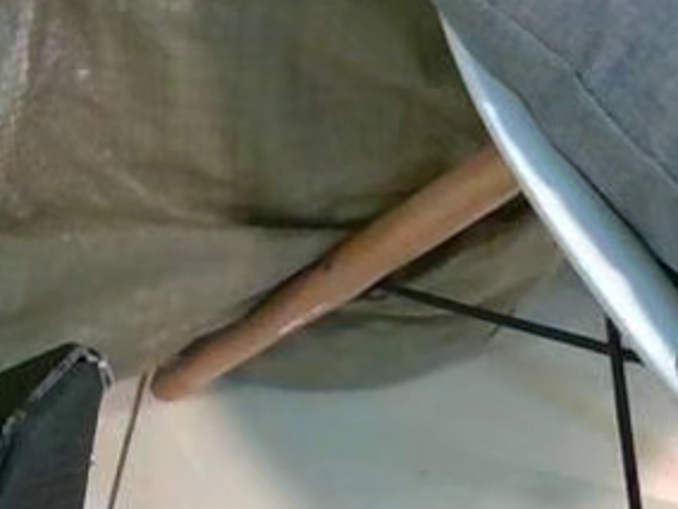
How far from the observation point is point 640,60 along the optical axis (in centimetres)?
23.4

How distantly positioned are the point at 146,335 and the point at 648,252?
0.263m

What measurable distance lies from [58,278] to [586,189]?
240 millimetres

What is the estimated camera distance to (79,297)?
42.7 cm

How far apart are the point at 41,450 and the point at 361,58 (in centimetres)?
31.7

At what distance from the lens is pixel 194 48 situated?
365mm

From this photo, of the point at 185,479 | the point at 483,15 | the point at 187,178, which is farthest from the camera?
the point at 185,479

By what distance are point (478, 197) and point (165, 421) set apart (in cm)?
31.1

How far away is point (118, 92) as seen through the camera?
35.9 centimetres

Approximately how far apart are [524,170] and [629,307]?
0.047m

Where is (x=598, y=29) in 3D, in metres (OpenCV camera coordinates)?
(0.063, -0.055, 0.242)

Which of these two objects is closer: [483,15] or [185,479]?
[483,15]

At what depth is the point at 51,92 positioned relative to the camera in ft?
1.158

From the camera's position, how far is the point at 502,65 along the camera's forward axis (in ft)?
0.890

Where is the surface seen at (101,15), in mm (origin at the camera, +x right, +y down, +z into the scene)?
(-84, -84, 349)

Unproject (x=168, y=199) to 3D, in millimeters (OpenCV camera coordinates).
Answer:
(-68, -22, 394)

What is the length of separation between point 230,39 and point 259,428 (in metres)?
0.347

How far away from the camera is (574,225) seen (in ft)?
0.877

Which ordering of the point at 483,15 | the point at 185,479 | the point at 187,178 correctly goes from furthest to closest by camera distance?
1. the point at 185,479
2. the point at 187,178
3. the point at 483,15

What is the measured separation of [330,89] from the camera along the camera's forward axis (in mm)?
394

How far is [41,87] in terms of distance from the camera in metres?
0.352

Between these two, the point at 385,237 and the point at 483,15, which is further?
the point at 385,237
